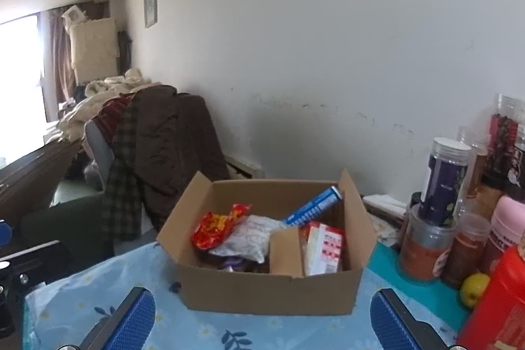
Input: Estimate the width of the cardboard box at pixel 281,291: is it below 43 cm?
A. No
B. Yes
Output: B.
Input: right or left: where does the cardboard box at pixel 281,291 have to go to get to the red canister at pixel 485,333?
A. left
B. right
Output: B.
